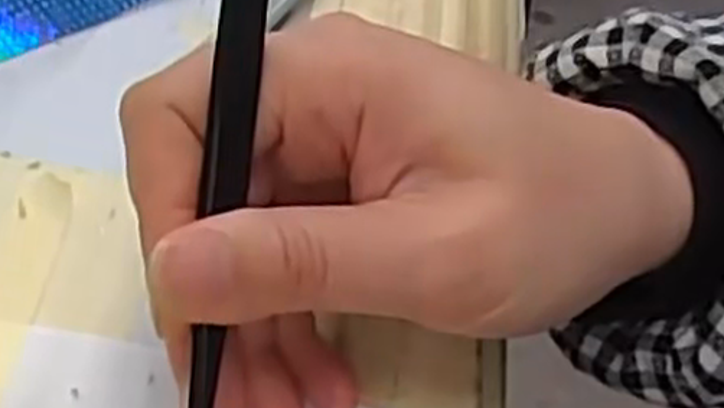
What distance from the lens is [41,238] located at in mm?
261

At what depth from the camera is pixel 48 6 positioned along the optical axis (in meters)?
0.321

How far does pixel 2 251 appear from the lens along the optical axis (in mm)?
256

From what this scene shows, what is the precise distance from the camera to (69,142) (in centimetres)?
28.6

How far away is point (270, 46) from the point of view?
0.214 metres

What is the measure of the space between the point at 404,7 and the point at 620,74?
92 mm

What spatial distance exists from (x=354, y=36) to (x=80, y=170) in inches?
3.69

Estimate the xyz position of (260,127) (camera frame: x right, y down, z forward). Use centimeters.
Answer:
(-2.0, -1.5, 21.6)

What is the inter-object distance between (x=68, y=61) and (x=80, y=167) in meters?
0.043

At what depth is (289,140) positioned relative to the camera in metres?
0.218

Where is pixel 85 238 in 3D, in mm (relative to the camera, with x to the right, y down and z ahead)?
(-67, 8, 265)

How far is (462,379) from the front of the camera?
0.256 meters

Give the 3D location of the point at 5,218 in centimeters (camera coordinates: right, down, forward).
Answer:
(-8.7, 0.4, 26.4)

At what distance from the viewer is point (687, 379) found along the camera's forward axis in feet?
0.909

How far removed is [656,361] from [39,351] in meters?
0.147

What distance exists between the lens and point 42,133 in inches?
11.27
